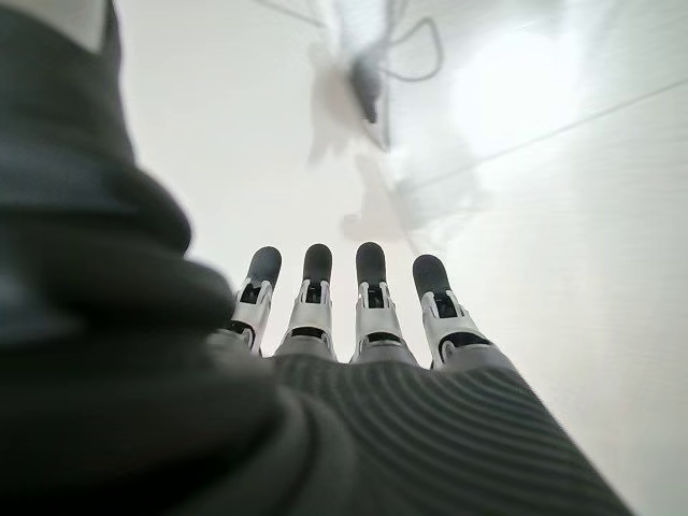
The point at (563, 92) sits 15 inches from the camera.
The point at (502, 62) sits 15 inches from the camera.
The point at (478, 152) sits 17 inches from the camera.
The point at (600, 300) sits 18 inches from the camera.
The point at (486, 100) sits 16 inches from the camera.
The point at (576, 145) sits 16 inches from the camera.
